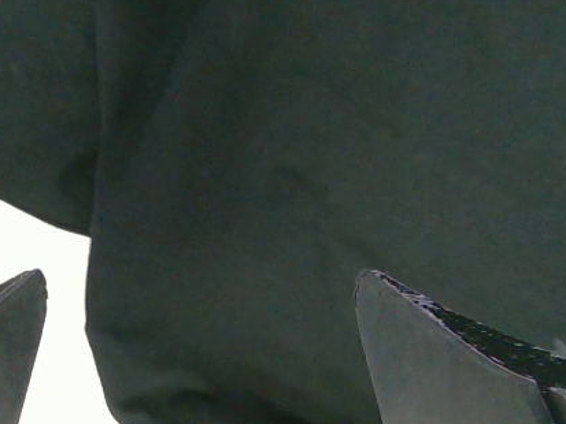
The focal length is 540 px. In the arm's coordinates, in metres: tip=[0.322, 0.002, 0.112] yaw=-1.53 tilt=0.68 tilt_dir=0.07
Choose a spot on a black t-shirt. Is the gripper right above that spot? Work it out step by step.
Black t-shirt: at (276, 89)
Where the gripper would land: (206, 216)
Error right in the picture ≈ 0.029 m
Error up in the picture ≈ 0.055 m
Picture right, in the arm's axes = (cos(yaw), sin(yaw)) = (cos(-1.53), sin(-1.53)) = (0.041, -0.999)
Picture up, in the arm's axes = (-sin(yaw), cos(yaw)) = (0.999, 0.041)
Move = error right × picture right + error up × picture up = 0.029 × (0.041, -0.999) + 0.055 × (0.999, 0.041) = (0.056, -0.027) m
Target = tip + move = (0.322, 0.002) + (0.056, -0.027) = (0.378, -0.025) m
Length of the move = √(0.056² + (-0.027)²) = 0.062 m
Lined up (within 0.02 m)? 0.062 ≥ 0.02, so no
